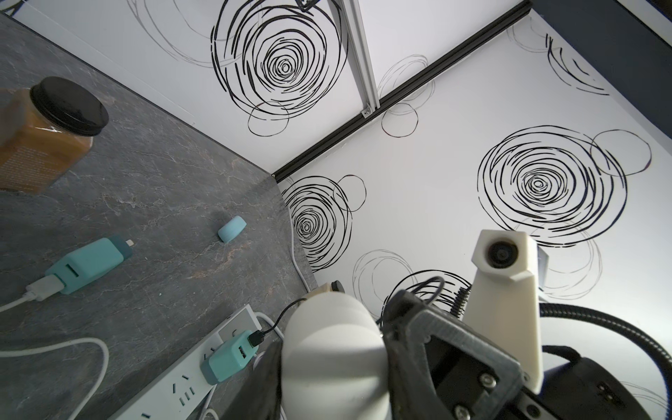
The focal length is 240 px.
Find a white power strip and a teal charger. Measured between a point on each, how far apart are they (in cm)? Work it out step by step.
White power strip: pixel (181, 385), depth ~ 23.0 cm
Teal charger: pixel (229, 358), depth ~ 24.6 cm
Gap in the image plane ~ 4.4 cm
Depth gap = 24.6 - 23.0 = 1.6 cm
Straight-line distance = sqrt(gap in the image plane**2 + depth gap**2) = sqrt(4.4**2 + 1.6**2) = 4.7 cm
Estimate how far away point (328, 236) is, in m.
0.798
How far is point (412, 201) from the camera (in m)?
0.732
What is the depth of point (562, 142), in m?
0.637
